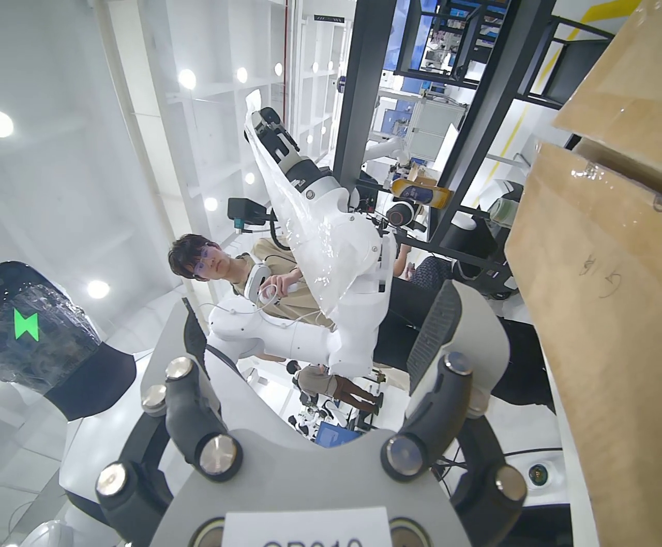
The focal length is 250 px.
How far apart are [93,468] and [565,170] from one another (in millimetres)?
627

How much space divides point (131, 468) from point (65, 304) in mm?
468

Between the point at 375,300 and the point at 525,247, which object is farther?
the point at 375,300

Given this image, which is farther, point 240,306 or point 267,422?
point 240,306

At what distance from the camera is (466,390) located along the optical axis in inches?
2.74

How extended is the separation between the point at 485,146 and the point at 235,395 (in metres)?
0.736

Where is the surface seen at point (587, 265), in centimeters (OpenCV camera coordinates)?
(17.1, -1.0, 14.5)

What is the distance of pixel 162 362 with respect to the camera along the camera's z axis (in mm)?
87

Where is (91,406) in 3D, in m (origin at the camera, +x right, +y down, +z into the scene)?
(-0.347, 0.191, 0.369)

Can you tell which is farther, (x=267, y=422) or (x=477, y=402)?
(x=267, y=422)

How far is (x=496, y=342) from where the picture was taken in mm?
79

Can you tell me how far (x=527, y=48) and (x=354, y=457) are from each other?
28.76 inches

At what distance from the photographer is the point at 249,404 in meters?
0.436

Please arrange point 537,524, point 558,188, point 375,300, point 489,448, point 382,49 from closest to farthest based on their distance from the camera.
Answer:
point 489,448 < point 558,188 < point 375,300 < point 537,524 < point 382,49

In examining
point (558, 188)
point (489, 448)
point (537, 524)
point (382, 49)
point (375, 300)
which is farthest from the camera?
point (382, 49)

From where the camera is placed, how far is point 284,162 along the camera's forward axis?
1.082 feet

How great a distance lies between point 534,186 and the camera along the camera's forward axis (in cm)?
21.2

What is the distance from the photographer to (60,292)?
0.382 metres

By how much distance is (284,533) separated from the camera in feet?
0.155

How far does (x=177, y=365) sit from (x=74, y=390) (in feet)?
1.489

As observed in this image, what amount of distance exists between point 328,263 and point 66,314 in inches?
16.07

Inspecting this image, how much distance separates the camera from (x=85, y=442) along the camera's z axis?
0.350 metres

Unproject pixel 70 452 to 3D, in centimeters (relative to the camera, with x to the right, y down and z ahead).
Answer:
(-37.4, 25.6, 35.1)
